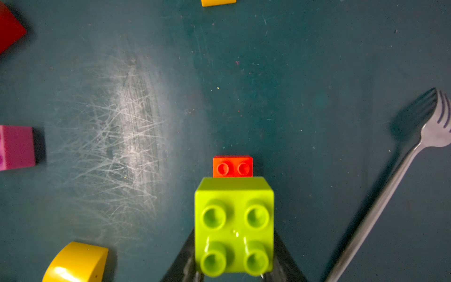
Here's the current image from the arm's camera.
### Estimate from the photo: is the lime green brick @ <234, 225> within 1.8 centimeters of the gripper's fingertips in a straight line? Return JSON.
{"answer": false}

### Is the red brick @ <232, 166> inside the sphere of radius 8.8 centimeters centered on the gripper fingertips? Return JSON.
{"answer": true}

